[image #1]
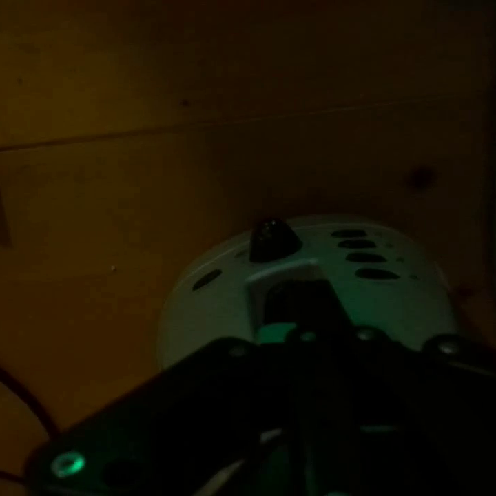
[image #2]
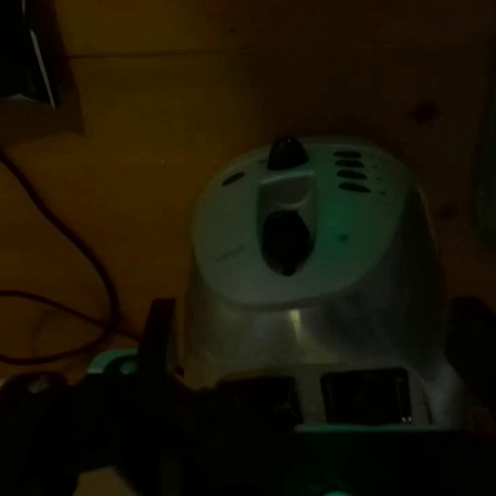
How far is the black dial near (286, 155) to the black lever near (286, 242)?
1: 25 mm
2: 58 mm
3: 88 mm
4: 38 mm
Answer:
3: 88 mm
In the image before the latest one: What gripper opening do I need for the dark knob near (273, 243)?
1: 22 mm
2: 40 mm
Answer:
1: 22 mm
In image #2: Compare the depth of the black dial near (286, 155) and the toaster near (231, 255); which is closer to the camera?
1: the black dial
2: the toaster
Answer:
2: the toaster
